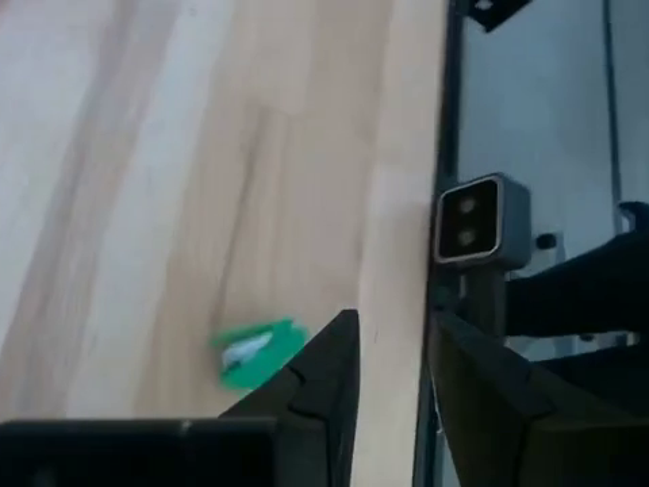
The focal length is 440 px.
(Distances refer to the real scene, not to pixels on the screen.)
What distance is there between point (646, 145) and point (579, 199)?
71.9cm

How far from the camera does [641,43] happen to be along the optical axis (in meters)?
2.234

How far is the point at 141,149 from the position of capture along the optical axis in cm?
19.8

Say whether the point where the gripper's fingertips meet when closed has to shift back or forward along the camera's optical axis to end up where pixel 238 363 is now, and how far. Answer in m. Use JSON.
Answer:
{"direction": "forward", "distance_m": 0.076}

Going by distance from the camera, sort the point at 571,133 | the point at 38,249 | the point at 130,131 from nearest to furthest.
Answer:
the point at 38,249
the point at 130,131
the point at 571,133

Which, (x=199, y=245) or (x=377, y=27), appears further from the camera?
(x=377, y=27)

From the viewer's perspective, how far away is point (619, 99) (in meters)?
2.012

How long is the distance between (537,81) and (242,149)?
6.133ft

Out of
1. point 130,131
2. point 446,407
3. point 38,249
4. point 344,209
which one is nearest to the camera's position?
point 446,407

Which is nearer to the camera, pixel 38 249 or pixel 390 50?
pixel 38 249

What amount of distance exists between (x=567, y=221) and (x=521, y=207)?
164.4cm

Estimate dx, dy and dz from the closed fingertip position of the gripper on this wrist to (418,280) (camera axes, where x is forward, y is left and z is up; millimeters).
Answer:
(144, -38, -2)

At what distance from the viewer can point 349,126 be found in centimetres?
25.3

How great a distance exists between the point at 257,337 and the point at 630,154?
233.8 centimetres

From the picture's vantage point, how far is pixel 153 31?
0.211m

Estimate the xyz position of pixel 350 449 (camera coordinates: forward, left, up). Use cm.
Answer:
(8.5, -0.5, -4.0)

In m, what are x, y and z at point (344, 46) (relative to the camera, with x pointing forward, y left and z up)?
(0.262, -0.012, 0.118)

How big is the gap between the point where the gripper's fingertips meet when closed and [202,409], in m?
0.116

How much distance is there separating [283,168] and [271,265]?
5.1 centimetres

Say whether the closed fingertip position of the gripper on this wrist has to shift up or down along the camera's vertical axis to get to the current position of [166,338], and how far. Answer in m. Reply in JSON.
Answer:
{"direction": "down", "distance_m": 0.020}

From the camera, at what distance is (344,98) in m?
0.255

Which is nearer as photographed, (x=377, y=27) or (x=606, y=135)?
(x=377, y=27)

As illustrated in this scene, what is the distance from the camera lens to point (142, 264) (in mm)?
189

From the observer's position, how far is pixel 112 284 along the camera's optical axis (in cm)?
18.2

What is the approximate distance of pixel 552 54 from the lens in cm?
182.4

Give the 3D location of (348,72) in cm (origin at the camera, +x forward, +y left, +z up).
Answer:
(26.0, -1.4, 10.1)

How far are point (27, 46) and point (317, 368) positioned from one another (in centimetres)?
19.3
